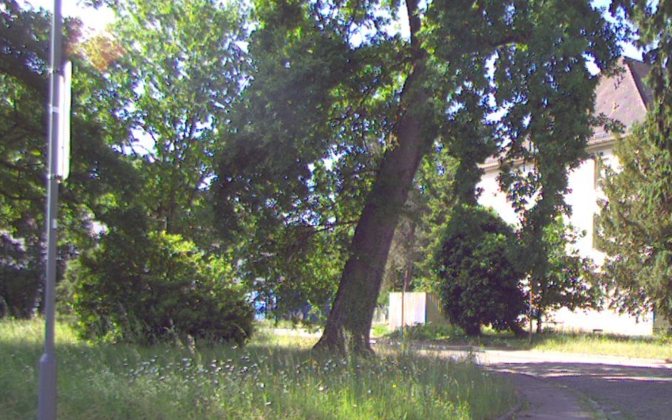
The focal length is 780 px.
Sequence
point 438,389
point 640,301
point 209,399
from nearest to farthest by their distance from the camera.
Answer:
point 209,399 < point 438,389 < point 640,301

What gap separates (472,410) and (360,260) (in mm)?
9674

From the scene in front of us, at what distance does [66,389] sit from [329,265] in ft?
53.9

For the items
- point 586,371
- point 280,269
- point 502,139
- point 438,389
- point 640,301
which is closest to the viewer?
point 438,389

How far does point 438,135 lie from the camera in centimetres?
1459

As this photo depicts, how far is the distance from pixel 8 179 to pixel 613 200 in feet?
83.0

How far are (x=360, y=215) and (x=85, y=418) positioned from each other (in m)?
13.9

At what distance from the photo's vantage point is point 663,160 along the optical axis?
31984mm

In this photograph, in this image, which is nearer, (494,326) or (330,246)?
(330,246)

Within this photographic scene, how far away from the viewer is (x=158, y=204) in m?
43.5

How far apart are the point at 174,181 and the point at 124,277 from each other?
17290 millimetres

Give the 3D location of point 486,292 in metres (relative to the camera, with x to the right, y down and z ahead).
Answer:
(7.23, 3.79, 36.73)

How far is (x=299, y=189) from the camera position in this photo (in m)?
19.2

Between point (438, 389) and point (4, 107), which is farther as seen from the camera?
point (4, 107)

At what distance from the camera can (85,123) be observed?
21314 mm

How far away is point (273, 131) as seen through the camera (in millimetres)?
15034

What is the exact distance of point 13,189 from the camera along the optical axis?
27.3m

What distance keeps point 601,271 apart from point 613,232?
267 cm

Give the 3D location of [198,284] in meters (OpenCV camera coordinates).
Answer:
(-4.51, 2.39, 26.23)

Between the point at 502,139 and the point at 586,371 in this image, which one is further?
the point at 586,371

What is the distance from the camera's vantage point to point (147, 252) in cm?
2407

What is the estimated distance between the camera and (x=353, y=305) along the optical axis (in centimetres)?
1936

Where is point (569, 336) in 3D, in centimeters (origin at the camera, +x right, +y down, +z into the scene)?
(1024, 528, 3316)
